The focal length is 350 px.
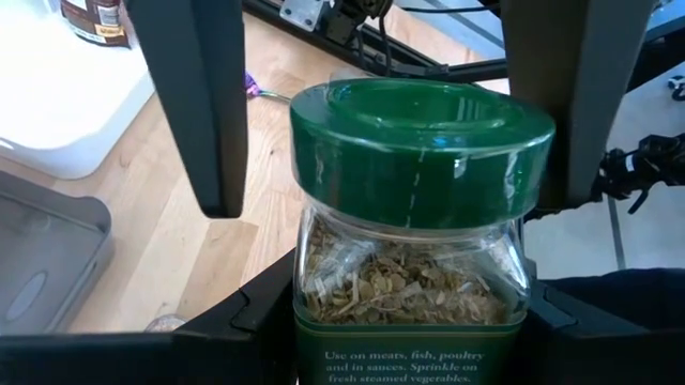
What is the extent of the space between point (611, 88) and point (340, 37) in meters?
0.478

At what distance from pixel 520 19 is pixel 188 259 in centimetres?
33.8

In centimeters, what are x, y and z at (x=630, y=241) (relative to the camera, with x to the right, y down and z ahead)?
(183.5, 29.1, 220.3)

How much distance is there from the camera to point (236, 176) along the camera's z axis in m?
0.065

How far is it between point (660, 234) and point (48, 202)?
3.213 metres

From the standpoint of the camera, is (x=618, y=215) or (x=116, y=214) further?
(x=618, y=215)

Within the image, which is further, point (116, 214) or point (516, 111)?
point (116, 214)

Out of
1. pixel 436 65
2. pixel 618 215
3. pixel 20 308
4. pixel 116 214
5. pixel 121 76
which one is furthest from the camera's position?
pixel 618 215

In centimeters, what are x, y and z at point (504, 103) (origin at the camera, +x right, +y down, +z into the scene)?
(3.1, -1.8, 6.7)

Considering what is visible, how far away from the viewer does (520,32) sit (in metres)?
0.077

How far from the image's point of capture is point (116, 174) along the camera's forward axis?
337 mm

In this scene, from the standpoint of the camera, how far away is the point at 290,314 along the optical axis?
2.97 inches

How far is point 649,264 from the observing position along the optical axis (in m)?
2.187

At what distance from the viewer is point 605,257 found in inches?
80.20

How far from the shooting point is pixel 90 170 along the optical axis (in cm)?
32.3

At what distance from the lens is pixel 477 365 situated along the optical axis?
0.199 feet

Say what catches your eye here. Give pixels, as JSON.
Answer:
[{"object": "glass spice jar", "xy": [412, 231]}]

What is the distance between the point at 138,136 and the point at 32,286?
0.162 metres
